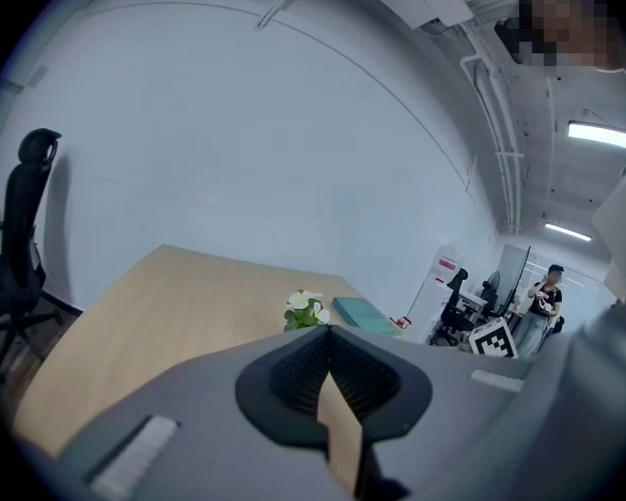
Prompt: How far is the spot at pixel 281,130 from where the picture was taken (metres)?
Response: Roughly 0.673 metres from the viewpoint.

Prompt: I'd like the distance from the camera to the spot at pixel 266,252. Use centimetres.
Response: Roughly 83.1 centimetres.

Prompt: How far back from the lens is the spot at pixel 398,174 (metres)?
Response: Somewhere near 0.990 metres.

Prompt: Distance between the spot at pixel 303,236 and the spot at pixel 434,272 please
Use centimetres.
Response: approx 154.1 centimetres

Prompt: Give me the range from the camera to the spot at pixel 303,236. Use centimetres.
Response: Close to 87.9 centimetres.

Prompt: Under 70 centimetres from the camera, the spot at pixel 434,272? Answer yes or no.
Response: no

